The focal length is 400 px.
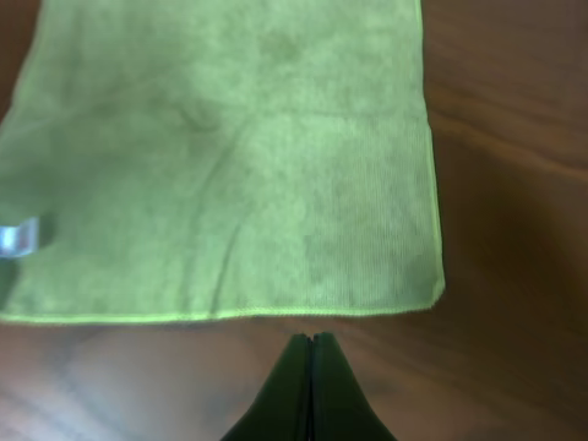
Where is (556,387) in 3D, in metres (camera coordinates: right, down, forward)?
(0.166, 0.106, 0.243)

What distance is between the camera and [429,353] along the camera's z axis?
24.6 cm

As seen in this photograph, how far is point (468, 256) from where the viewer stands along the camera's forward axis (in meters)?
0.267

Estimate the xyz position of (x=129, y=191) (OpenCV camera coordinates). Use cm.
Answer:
(-10.8, -1.9, 26.6)

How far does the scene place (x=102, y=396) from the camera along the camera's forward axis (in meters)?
0.230

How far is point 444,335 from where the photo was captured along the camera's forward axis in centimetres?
25.0

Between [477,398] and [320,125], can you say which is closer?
[477,398]

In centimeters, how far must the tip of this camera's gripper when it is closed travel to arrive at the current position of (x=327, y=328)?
15.7

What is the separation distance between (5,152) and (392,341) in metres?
0.283

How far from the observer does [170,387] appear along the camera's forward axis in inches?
9.18

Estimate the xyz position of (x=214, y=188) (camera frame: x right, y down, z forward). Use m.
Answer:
(-0.053, -0.022, 0.270)

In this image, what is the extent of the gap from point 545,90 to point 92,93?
1.152 feet

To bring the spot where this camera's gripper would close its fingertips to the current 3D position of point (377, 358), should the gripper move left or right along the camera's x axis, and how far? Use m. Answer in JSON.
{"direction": "right", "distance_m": 0.048}

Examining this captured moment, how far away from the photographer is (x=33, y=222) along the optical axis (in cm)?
25.7

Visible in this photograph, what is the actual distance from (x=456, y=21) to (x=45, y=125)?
0.331 metres

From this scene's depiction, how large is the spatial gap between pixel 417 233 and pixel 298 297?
9.2 centimetres

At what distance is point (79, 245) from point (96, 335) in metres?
0.057

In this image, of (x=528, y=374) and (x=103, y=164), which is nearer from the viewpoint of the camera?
(x=528, y=374)

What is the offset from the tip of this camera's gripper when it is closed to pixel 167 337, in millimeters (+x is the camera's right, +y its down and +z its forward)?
(-79, 36, 146)

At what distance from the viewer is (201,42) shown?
30.6cm

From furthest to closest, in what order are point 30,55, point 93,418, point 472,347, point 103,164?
point 30,55, point 103,164, point 472,347, point 93,418

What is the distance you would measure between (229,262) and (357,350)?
9.7 cm

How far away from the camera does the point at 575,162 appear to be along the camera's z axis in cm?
29.4

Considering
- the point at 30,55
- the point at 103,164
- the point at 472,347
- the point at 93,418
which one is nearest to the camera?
the point at 93,418

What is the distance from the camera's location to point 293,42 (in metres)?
0.312

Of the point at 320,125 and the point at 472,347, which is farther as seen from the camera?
the point at 320,125

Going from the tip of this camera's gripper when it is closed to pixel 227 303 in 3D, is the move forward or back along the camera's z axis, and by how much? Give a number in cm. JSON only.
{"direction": "forward", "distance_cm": 15.3}
